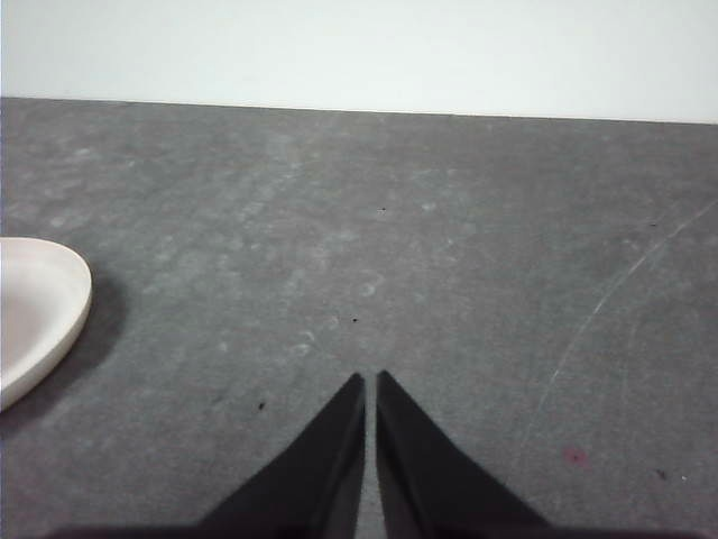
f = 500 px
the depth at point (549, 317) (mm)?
323 mm
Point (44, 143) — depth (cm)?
60.3 cm
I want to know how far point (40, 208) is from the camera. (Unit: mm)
486 mm
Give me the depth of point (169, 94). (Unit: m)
0.725 m
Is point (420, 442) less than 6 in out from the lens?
yes
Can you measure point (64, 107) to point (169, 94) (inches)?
5.4 in
